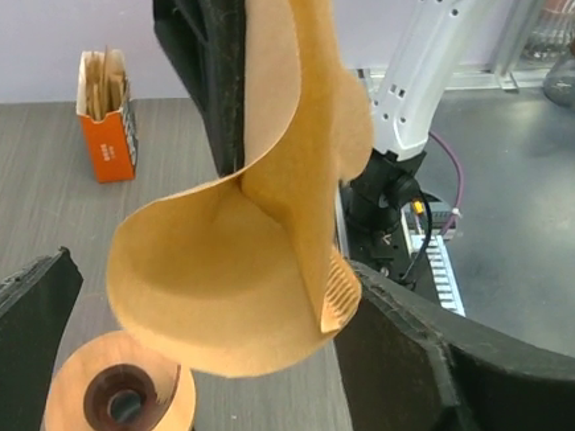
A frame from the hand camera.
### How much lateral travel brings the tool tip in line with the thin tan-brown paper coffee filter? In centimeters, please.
0.5 cm to the right.

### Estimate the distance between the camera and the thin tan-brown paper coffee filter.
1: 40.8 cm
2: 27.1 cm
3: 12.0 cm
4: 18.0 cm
3

